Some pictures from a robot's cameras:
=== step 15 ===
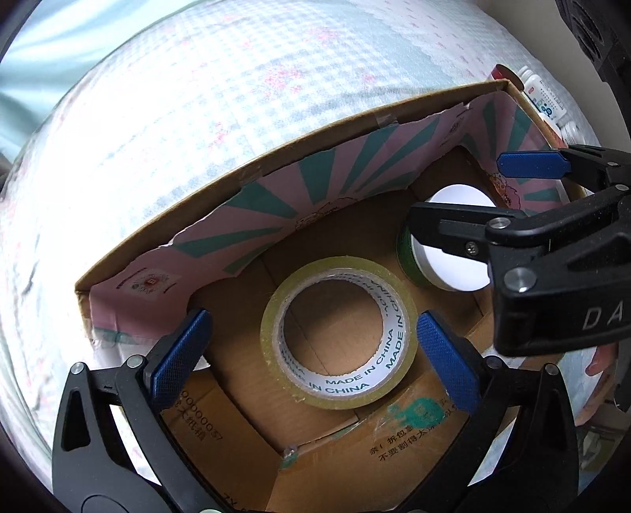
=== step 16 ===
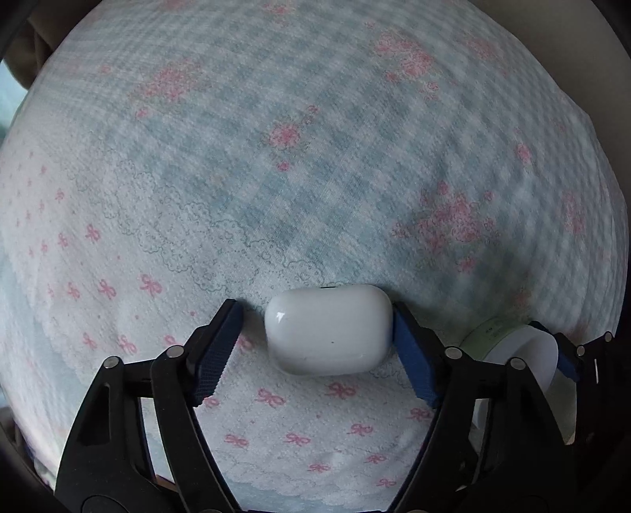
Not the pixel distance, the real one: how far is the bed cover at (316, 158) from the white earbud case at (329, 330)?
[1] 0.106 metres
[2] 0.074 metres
2
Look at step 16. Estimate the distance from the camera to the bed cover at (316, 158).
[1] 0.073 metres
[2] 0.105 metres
2
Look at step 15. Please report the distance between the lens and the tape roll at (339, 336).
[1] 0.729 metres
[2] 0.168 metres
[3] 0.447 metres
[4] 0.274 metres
2
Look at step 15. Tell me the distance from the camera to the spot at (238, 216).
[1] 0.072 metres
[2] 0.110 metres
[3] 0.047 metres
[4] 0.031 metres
2
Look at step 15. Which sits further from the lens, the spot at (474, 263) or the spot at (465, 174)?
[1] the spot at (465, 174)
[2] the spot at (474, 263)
1
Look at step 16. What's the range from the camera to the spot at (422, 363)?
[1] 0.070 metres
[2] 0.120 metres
1
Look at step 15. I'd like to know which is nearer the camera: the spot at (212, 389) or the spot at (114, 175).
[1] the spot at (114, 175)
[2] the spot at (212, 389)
2
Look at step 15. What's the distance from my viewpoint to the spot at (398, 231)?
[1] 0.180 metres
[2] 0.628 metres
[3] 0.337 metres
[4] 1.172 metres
1
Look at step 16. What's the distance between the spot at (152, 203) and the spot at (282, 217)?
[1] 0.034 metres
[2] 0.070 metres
2
